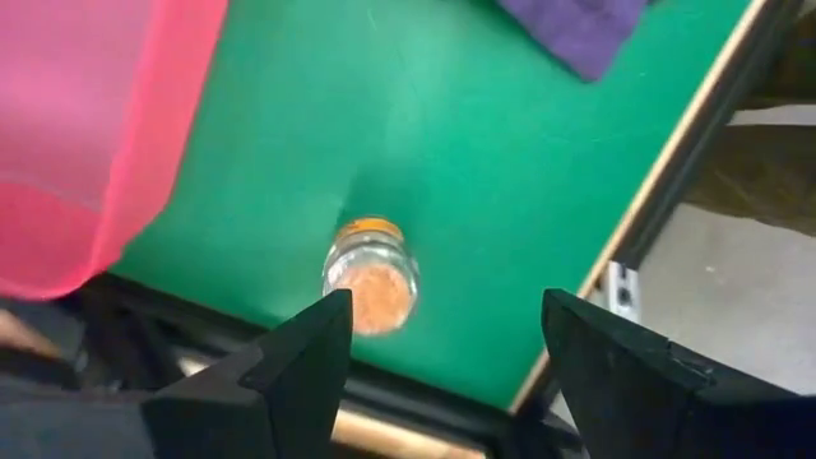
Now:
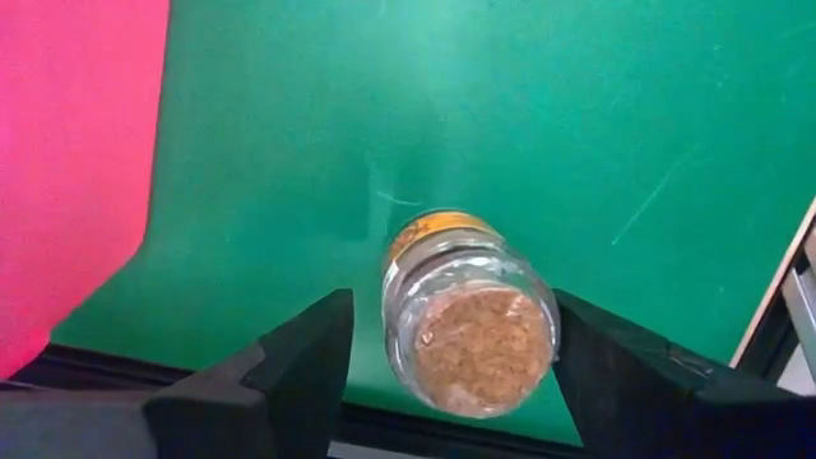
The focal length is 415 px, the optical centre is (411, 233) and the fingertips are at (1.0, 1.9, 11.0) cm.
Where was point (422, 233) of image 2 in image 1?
[355, 230]
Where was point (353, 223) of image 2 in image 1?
[314, 216]
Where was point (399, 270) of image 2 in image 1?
[336, 249]
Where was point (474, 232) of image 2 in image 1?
[386, 235]
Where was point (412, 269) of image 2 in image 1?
[343, 250]
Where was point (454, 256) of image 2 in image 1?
[367, 246]
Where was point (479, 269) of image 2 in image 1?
[379, 255]
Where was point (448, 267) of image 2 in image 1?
[362, 251]
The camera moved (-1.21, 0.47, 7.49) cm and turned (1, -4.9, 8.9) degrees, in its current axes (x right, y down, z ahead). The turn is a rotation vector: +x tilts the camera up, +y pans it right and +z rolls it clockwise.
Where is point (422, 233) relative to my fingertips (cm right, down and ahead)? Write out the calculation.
Match in image 1: (355, 230)
Lens distortion: small
With the camera's turn undone = (355, 230) rotated by (-1, 4.9, -8.9) degrees = (391, 243)
Shift in x = 391 − 422 = -31 px
Pixels from centre = 391 − 411 = -20 px
Depth = (focal length × move right − pixels from centre × move ahead) ÷ shift = (415 × (-1.21) − (-20) × 7.49) ÷ (-31) = (-502.15 − (-149.8)) ÷ (-31) = -352.35 ÷ (-31) = 11.4 cm
Right of the camera = (x − centre x) × depth ÷ focal length = (422 − 411) × 11.4 ÷ 415 = 0.3 cm
Down from the camera = (y − centre y) × depth ÷ focal length = (233 − 233) × 11.4 ÷ 415 = 0.0 cm
Offset = (right, down, depth) − fingertips = (0.3, 0.0, 11.4) − (1.0, 1.9, 11.0) = (-0.7, -1.9, 0.4) cm
Is that point where the fingertips would close? maybe
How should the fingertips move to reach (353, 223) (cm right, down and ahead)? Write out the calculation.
Match in image 1: (314, 216)
Lens distortion: small
With the camera's turn undone = (314, 216) rotated by (-1, 4.9, -8.9) degrees = (350, 236)
Shift in y = 236 − 223 = 13 px
Pixels from centre = 236 − 233 = 3 px
Depth = (focal length × move down − pixels from centre × move ahead) ÷ shift = (415 × 0.47 − 3 × 7.49) ÷ 13 = (195.05 − 22.47) ÷ 13 = 172.58 ÷ 13 = 13.3 cm
Right of the camera = (x − centre x) × depth ÷ focal length = (353 − 411) × 13.3 ÷ 415 = -1.9 cm
Down from the camera = (y − centre y) × depth ÷ focal length = (223 − 233) × 13.3 ÷ 415 = -0.3 cm
Offset = (right, down, depth) − fingertips = (-1.9, -0.3, 13.3) − (1.0, 1.9, 11.0) = (-2.9, -2.2, 2.3) cm
Is that point where the fingertips would close? no
